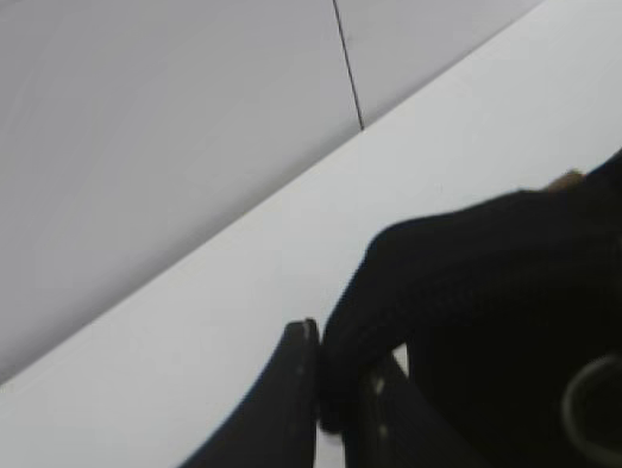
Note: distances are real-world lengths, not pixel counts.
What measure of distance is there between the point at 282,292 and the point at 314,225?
0.074 meters

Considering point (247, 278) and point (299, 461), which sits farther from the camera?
point (247, 278)

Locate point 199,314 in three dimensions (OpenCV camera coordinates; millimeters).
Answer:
(-81, 58, 427)

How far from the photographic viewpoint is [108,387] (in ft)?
1.288

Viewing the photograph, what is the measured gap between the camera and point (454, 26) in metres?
0.653

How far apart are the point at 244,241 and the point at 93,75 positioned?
0.167 m

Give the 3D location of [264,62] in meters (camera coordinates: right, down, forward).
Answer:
(-0.041, -0.151, 0.510)

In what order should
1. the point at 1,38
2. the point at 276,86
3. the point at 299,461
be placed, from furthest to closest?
the point at 276,86 > the point at 1,38 > the point at 299,461

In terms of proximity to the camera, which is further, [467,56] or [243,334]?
[467,56]

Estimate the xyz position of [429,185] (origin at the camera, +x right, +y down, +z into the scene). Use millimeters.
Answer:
(100, -41, 489)

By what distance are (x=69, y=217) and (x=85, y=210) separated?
1.2 cm

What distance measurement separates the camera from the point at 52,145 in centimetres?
42.2

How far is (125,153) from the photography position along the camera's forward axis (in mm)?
459

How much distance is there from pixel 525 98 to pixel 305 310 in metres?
0.322

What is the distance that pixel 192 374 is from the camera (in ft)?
1.268

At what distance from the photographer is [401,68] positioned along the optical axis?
0.624 metres

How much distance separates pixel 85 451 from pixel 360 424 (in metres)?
0.327

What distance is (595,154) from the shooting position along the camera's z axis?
18.90 inches

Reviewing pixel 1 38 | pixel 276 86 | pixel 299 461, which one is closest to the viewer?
pixel 299 461

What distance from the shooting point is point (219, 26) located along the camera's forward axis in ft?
1.537

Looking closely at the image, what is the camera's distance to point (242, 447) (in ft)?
0.249

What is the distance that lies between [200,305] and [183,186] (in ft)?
0.403

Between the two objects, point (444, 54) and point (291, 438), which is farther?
point (444, 54)
